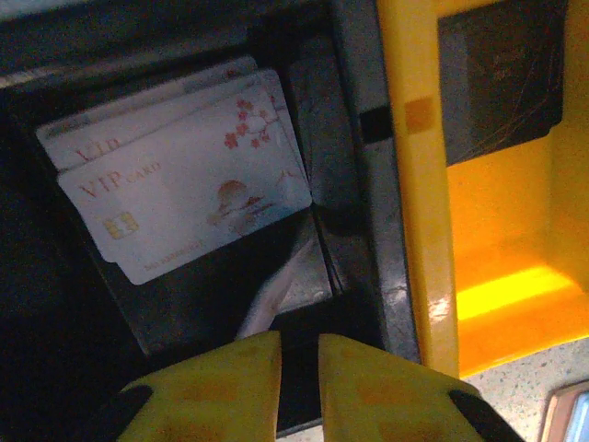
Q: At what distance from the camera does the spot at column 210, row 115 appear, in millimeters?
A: 140 mm
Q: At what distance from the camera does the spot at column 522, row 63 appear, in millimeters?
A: 152 mm
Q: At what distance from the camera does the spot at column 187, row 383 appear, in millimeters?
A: 65 mm
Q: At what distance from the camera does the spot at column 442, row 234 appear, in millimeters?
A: 90 mm
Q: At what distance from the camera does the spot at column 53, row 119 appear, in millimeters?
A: 133 mm
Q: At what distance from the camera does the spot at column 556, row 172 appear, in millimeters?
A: 168 mm
